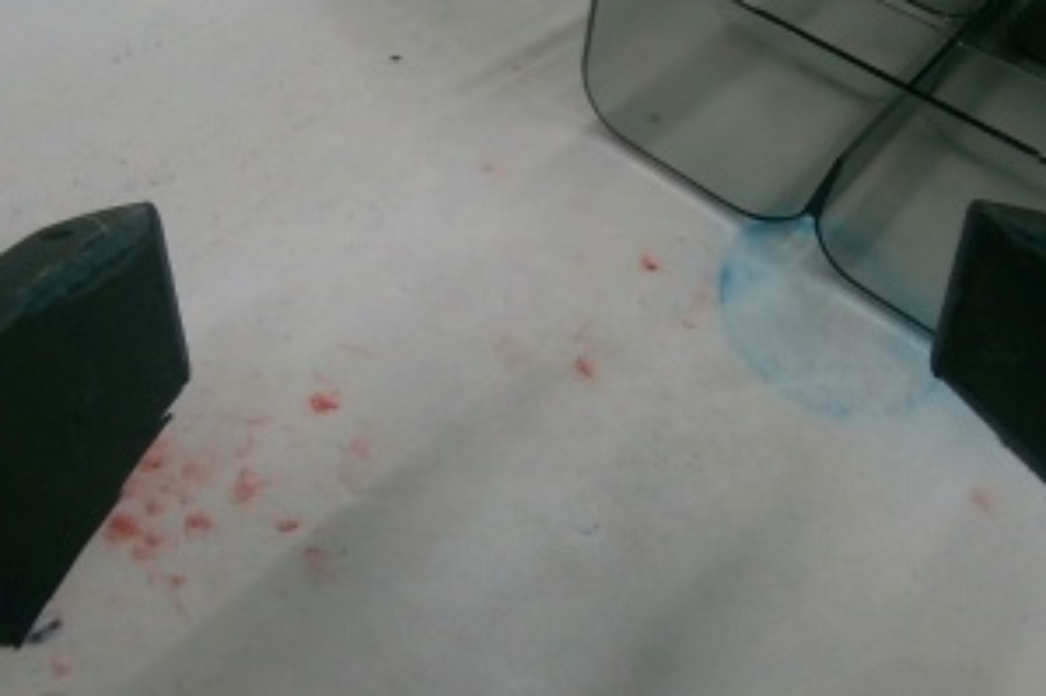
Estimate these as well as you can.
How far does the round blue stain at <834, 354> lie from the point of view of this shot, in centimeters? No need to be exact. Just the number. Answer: 15
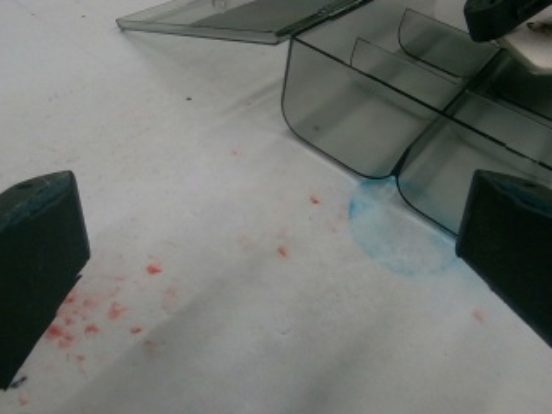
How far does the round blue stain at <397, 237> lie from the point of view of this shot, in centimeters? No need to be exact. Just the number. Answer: 15
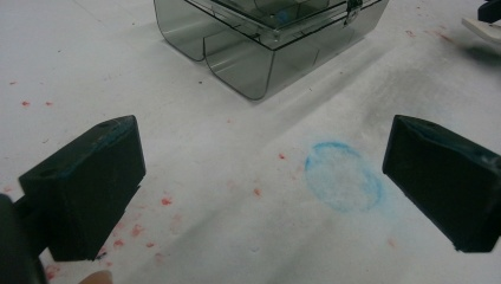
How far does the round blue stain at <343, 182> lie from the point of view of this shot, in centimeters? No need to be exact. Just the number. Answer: 15
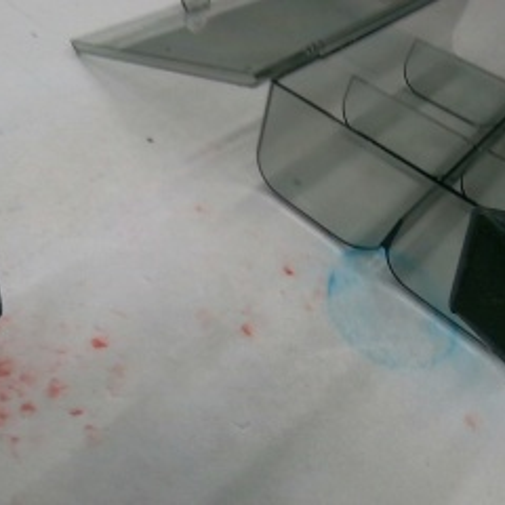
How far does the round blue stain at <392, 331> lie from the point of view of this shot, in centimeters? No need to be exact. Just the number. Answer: 15
